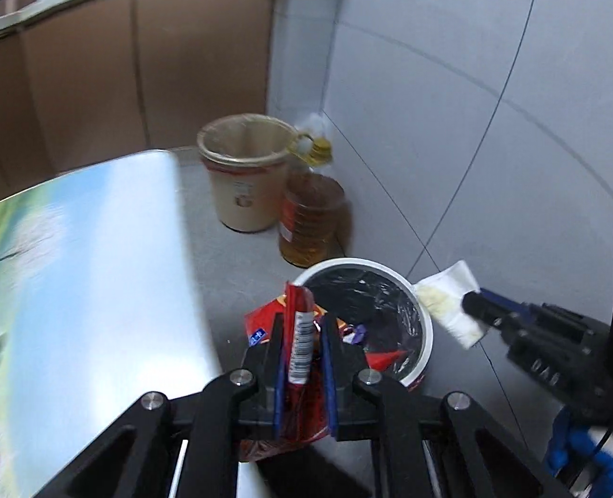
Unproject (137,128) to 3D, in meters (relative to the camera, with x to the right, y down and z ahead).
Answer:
(-0.615, -0.436, 0.863)

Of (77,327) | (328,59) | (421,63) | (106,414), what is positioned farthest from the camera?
(328,59)

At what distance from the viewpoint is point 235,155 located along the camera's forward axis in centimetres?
84.3

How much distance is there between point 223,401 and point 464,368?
0.493 meters

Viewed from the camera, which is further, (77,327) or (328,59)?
(328,59)

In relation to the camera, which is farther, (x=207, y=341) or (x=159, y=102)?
(x=159, y=102)

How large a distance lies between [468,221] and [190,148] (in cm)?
98.2

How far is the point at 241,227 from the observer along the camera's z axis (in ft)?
2.801

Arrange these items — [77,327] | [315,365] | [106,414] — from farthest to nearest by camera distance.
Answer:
[77,327], [106,414], [315,365]

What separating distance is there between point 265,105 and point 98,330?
38.83 inches

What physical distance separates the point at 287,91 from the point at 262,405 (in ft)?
2.904

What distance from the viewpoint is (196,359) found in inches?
7.11

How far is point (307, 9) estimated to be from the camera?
23.32 inches

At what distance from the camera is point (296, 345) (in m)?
0.087

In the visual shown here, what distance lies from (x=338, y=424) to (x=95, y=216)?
30.6 cm

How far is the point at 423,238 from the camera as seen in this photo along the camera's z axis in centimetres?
50.7

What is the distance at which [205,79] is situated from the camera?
82.4 centimetres

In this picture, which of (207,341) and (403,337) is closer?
(207,341)

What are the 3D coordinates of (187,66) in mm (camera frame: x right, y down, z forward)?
(-392, -598, 764)

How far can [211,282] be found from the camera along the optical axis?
2.468 feet

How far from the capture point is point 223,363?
2.007 feet

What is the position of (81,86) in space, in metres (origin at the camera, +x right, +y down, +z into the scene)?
(-0.765, -0.548, 0.650)

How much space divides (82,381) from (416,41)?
63.7 cm
